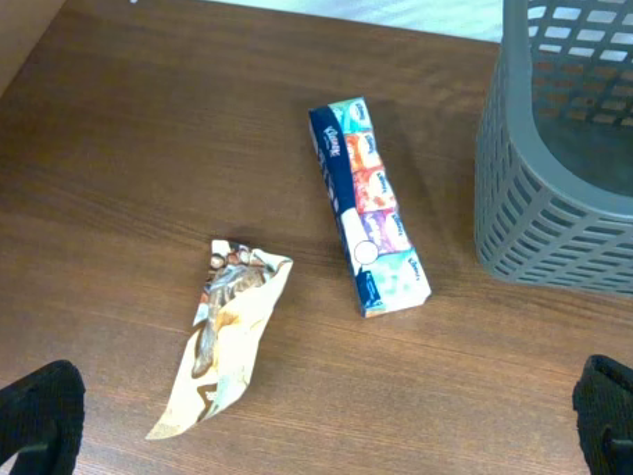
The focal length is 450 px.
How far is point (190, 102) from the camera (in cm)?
64.3
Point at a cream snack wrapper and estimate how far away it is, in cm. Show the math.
Position in the image: (249, 272)
Endpoints: (194, 423), (253, 249)
Size in the image = sqrt((253 - 194)^2 + (423 - 249)^2) = 184 px
True size: about 18.0 cm
Depth = focal length * true size / size in the image = 450 * 18.0 / 184 = 44.0 cm
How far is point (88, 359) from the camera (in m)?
0.491
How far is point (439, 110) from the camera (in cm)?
64.2
